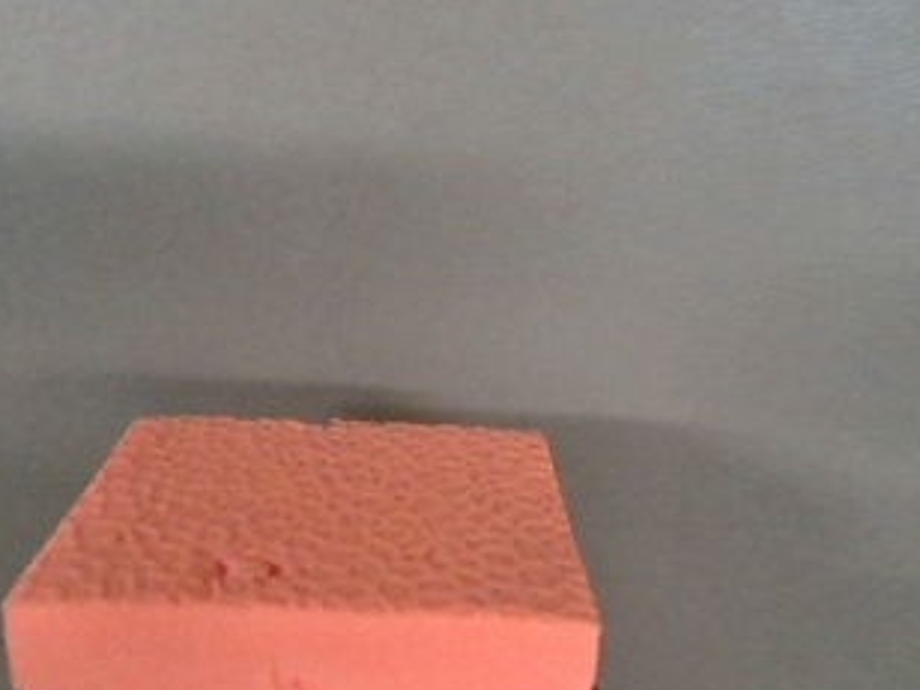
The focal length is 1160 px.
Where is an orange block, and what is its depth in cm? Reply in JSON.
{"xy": [306, 646], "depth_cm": 11.3}
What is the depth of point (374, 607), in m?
0.11
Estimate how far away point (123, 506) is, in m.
0.14
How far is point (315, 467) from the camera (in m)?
0.15
